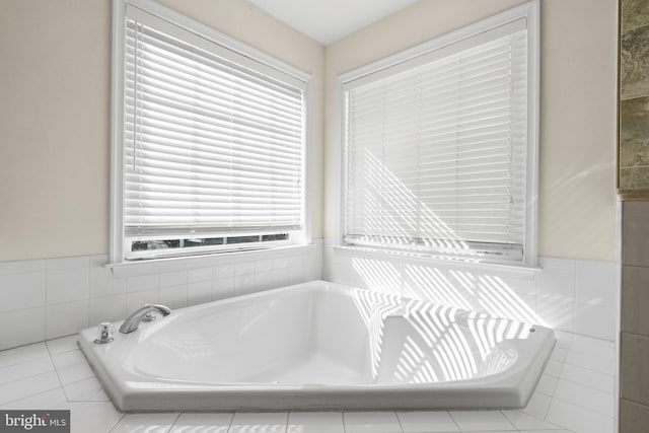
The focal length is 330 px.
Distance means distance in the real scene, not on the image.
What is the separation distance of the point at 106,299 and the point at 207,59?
138cm

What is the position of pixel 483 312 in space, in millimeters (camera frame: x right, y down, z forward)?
(847, 514, 1778)

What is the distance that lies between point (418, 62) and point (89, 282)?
214 cm

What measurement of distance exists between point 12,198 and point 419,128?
202 centimetres

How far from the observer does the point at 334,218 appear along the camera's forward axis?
2551mm

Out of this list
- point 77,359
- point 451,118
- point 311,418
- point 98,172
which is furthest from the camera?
point 451,118

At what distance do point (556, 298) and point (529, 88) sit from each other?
102 cm

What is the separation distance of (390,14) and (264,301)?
2010 millimetres

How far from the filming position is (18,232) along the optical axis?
132 cm

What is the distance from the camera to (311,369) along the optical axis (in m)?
1.98

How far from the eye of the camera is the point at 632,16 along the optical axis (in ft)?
2.74

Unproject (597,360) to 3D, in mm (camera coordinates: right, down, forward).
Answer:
(1034, 545, 1261)

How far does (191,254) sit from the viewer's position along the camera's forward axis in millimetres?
1907

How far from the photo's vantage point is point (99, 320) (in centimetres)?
153

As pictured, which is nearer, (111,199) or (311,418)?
(311,418)

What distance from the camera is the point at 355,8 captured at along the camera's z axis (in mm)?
2143

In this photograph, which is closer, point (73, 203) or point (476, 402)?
point (476, 402)

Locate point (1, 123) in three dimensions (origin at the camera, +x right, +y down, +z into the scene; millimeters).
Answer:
(-1225, -354, 1264)

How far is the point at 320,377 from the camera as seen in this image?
1.92 m

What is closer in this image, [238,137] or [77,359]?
[77,359]

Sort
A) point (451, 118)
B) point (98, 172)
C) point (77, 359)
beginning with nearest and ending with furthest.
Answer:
point (77, 359)
point (98, 172)
point (451, 118)

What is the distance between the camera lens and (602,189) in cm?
144

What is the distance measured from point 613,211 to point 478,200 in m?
0.57
